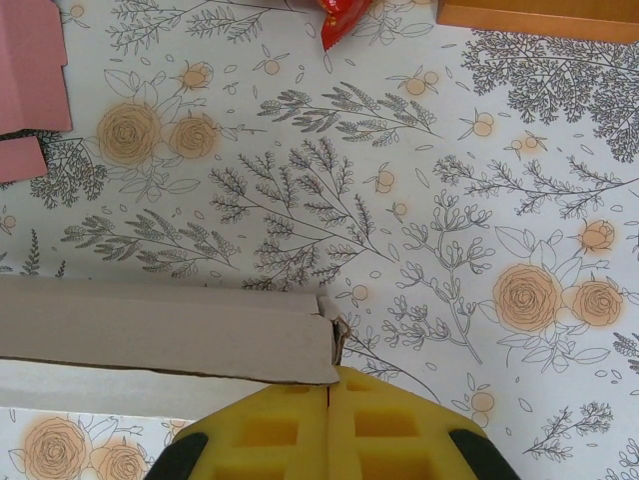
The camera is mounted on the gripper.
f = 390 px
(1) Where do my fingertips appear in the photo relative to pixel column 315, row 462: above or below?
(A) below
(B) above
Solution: (B)
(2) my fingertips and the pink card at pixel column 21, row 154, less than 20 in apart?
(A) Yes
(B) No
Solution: (A)
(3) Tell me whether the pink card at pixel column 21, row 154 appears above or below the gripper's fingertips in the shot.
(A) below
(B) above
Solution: (B)
